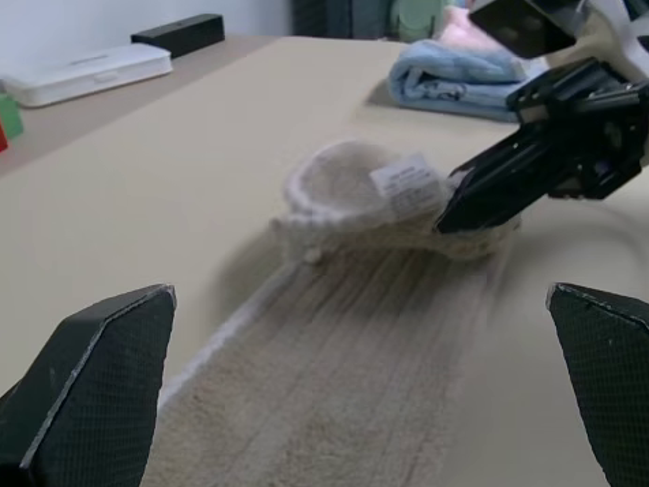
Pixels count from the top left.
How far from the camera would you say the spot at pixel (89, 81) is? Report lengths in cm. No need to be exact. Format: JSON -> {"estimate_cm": 63}
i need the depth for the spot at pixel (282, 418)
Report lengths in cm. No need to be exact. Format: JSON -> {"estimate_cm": 22}
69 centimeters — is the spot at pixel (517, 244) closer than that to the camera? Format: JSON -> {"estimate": true}
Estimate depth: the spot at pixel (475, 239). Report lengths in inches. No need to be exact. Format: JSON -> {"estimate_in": 12}
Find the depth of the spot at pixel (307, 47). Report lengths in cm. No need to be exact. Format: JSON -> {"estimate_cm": 81}
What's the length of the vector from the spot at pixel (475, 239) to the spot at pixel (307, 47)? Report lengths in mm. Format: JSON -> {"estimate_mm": 593}
